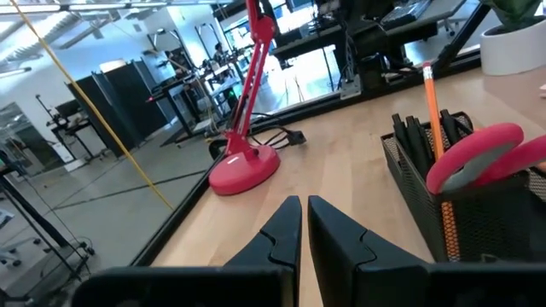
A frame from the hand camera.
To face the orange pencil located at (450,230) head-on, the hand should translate 10.8 centimeters to the right and 5.6 centimeters down.
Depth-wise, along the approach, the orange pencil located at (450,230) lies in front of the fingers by 6.2 centimeters.
